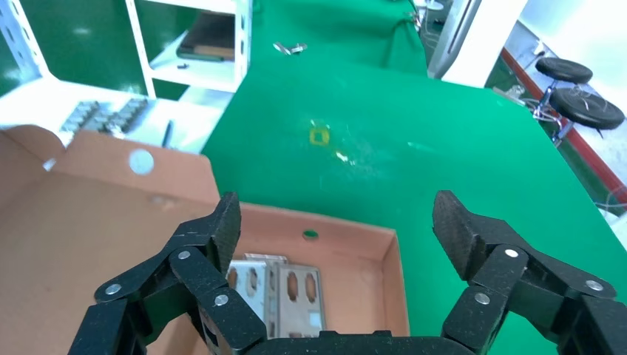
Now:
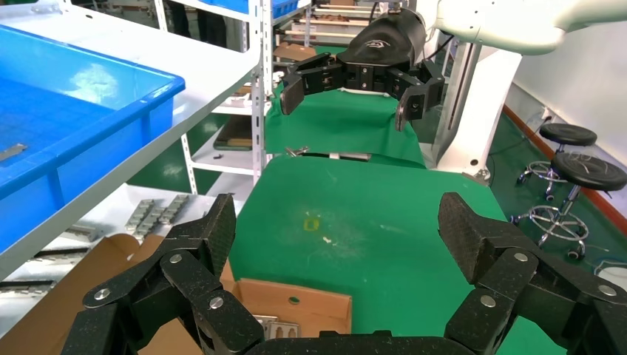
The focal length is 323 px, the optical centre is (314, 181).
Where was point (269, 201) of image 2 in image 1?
[261, 105]
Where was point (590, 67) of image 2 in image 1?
out of view
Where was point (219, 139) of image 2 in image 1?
[183, 45]
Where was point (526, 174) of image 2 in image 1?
hidden
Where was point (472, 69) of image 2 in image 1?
out of view
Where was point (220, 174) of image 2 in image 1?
[188, 87]
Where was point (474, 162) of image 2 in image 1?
hidden
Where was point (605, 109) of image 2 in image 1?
[605, 44]
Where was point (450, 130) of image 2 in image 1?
[450, 54]
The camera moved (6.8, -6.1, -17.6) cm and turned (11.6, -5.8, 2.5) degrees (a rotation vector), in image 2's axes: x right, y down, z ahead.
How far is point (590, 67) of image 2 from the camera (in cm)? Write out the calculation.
Same point in image 1: out of view, so can't triangulate
Depth by eye ≈ 237.0 cm
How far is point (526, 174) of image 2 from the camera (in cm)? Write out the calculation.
Same point in image 1: hidden, so can't triangulate
Depth by eye ≈ 236.7 cm
